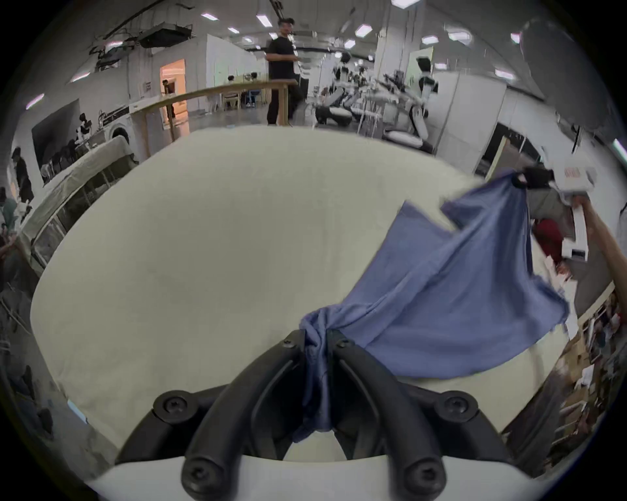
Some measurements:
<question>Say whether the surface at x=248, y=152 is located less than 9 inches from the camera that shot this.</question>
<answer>Nope</answer>
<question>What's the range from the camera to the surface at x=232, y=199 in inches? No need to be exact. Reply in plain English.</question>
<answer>Maybe 13 inches.</answer>
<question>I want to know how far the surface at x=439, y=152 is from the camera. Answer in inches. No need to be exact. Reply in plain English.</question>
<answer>Around 100 inches.</answer>
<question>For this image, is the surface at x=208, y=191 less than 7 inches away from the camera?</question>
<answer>Nope</answer>
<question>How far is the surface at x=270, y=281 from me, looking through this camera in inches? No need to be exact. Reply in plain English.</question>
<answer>About 9 inches.</answer>
